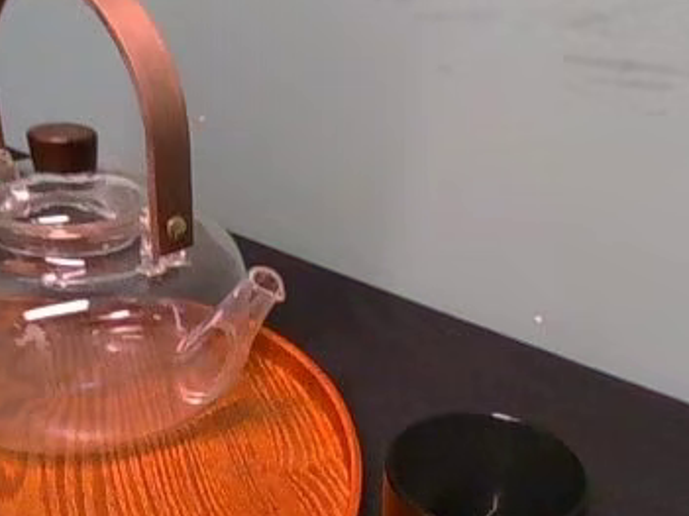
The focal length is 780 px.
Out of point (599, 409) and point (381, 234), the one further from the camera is point (381, 234).
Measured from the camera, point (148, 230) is 31.8 cm away.
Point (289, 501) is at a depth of 30.9 cm.
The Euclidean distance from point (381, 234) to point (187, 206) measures 22.4 cm.
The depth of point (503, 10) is 42.5 cm.
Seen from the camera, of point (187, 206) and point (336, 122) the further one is point (336, 122).
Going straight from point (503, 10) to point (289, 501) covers 28.0 cm.
